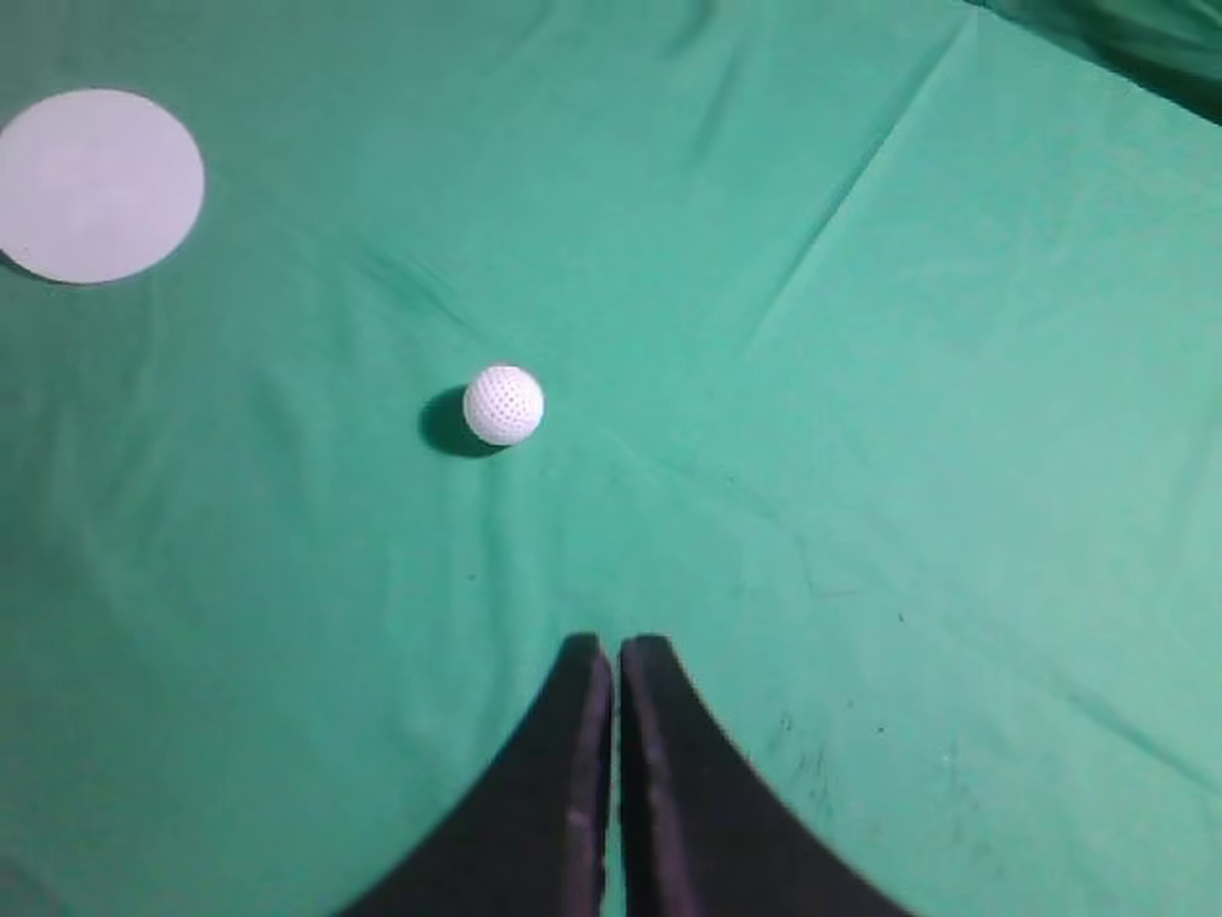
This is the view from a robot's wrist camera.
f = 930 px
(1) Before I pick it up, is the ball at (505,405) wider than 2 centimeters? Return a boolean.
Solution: true
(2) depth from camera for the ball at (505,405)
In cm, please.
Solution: 45.8 centimeters
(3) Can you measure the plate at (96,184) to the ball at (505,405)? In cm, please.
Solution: 28.7 centimeters
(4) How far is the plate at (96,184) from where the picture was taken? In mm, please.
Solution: 541 millimeters
